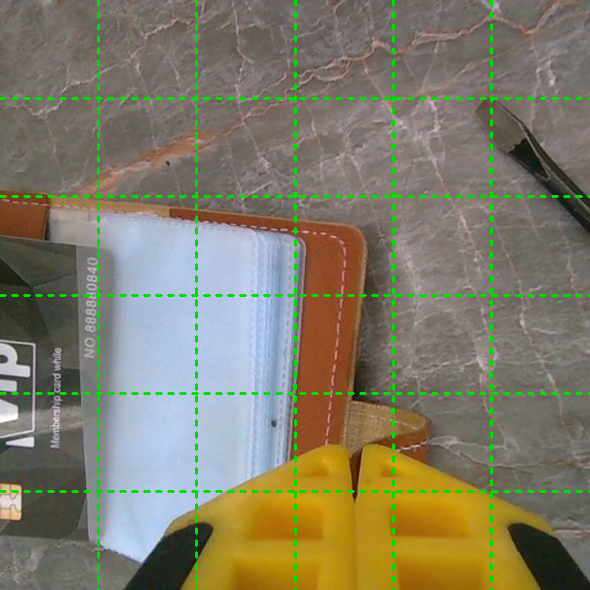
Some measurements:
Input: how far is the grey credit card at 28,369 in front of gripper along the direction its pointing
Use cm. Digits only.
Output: 3.7
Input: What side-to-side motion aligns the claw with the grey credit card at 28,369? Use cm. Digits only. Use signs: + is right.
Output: -8.9
